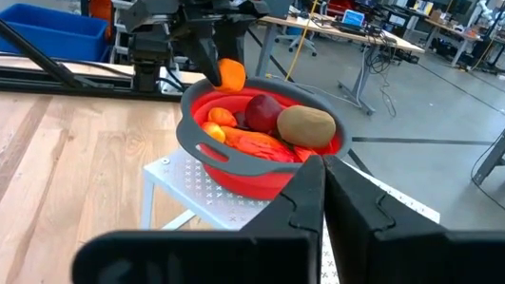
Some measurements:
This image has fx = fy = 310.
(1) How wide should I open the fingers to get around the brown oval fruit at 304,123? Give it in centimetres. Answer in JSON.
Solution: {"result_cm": 4.6}
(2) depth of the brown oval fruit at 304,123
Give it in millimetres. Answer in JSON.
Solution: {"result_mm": 354}
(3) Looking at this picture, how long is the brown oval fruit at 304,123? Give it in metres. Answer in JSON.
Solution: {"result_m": 0.068}
